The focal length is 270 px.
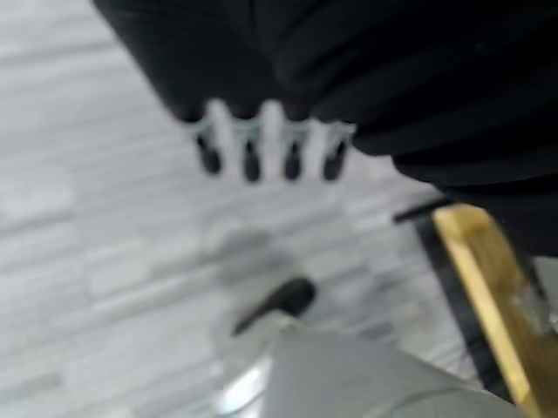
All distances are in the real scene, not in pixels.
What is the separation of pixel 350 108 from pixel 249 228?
1.641 feet

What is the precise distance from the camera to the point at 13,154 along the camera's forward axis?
534 mm

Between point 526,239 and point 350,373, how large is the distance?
12.6 cm

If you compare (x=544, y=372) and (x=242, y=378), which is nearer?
(x=242, y=378)

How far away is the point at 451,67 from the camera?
75 millimetres

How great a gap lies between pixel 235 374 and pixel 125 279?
0.323 m

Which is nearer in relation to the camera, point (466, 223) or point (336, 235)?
point (466, 223)

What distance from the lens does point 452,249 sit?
516 mm

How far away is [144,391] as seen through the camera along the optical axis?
0.467 meters

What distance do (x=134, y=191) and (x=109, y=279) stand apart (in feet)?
0.573

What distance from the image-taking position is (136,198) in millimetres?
545

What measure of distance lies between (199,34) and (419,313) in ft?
2.113

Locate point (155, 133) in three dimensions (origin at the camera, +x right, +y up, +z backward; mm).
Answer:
(-276, 195, -587)

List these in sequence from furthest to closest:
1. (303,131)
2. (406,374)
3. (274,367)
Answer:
(274,367)
(406,374)
(303,131)

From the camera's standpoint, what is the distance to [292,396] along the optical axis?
193 mm

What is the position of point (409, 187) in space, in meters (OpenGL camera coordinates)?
(0.300, 0.090, -0.660)

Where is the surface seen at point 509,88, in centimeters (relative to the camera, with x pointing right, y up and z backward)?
(5.8, 3.5, -7.0)

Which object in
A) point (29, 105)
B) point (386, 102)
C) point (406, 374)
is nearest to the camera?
point (386, 102)

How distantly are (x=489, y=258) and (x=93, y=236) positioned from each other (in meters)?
0.736

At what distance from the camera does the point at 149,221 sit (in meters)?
0.538

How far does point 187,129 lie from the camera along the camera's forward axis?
123 millimetres

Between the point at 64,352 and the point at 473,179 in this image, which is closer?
the point at 473,179

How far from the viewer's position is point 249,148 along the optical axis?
0.145 meters
